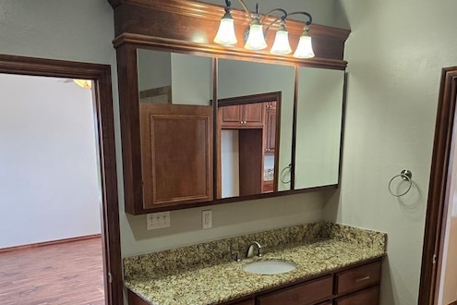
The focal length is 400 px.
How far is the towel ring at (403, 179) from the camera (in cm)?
243.6
